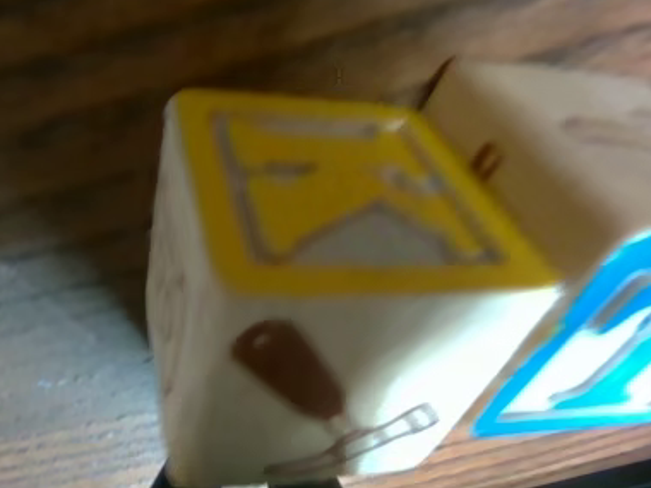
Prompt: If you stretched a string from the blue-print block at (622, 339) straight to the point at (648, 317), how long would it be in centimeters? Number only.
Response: 0.3

